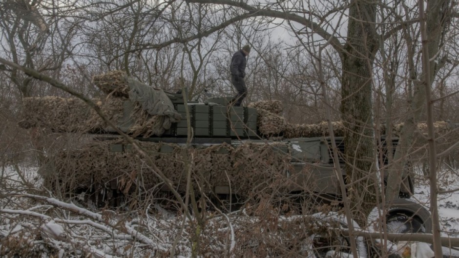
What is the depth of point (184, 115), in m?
9.062
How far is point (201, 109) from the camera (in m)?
9.055
